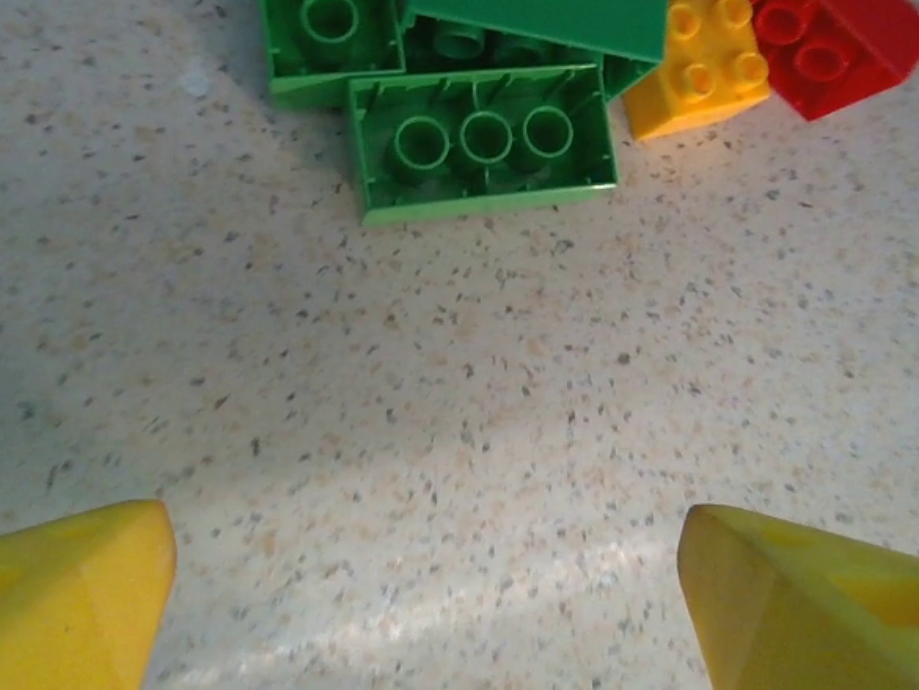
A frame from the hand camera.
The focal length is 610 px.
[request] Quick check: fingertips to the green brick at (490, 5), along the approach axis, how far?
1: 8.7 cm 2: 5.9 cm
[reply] 1: 8.7 cm
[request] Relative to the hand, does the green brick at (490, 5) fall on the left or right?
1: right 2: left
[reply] 1: right
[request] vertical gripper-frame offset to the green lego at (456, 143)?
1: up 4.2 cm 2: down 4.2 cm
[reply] 1: up 4.2 cm
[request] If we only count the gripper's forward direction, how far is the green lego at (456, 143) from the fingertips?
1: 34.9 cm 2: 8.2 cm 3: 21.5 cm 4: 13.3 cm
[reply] 2: 8.2 cm
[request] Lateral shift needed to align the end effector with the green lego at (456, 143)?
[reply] Right 0.7 cm.
